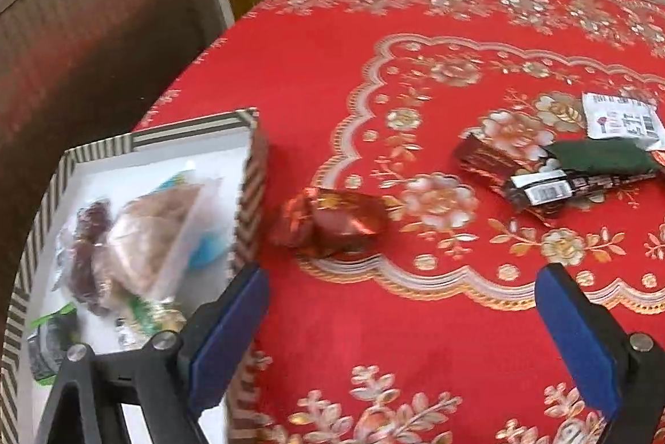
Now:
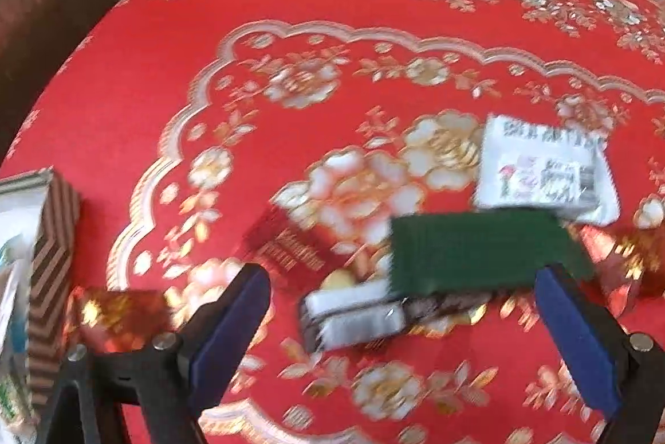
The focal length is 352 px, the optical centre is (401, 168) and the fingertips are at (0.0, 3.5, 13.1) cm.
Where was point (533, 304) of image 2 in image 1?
[634, 195]
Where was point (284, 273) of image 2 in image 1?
[487, 171]
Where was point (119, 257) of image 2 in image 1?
[327, 179]
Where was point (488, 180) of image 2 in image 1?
[592, 126]
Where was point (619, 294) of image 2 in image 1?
out of view
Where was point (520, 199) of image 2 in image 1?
[613, 134]
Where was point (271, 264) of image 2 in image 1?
[476, 166]
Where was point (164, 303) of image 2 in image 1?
[383, 204]
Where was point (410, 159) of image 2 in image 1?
[541, 116]
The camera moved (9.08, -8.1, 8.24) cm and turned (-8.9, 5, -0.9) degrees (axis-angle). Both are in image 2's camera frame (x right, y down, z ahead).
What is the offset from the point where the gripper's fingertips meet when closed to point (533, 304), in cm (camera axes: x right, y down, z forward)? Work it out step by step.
In image 1: (634, 195)
Lens distortion: significant, but it mostly cancels in the depth
With the camera's turn undone = (634, 195) rotated by (8.9, -5, 0.9) degrees = (592, 143)
Parallax in y = 143 - 304 = -161 px
Pixels from centre = 143 - 168 = -25 px
Depth = (focal length * move down - pixels from centre * move ahead) / parallax = (352 * (-8.1) - (-25) * 8.24) / (-161) = (-2851.2 - (-206)) / (-161) = -2645.2 / (-161) = 16.4 cm
Right of the camera ~ 6.9 cm
Down from the camera ~ 7.1 cm
From the fingertips = (right, down, depth) - fingertips = (6.9, 7.1, 16.4) - (0.0, 3.5, 13.1) = (6.9, 3.6, 3.3) cm
Between the fingers? no
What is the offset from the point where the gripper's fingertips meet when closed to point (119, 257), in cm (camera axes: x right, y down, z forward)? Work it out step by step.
In image 1: (327, 179)
Lens distortion: too large to triangulate
Depth ~ 15.1 cm
Right of the camera ~ -16.4 cm
Down from the camera ~ 5.2 cm
From the fingertips = (right, down, depth) - fingertips = (-16.4, 5.2, 15.1) - (0.0, 3.5, 13.1) = (-16.4, 1.7, 2.0) cm
Between the fingers? no
